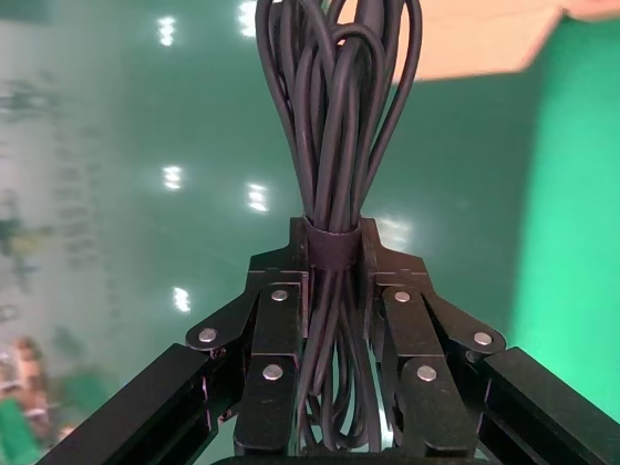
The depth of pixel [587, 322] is 430 millimeters.
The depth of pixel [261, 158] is 701 millimeters.
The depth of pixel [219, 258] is 845 millimeters.
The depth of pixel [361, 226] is 155 millimeters.
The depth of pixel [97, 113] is 1080 millimeters.
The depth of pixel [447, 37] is 453 millimeters.
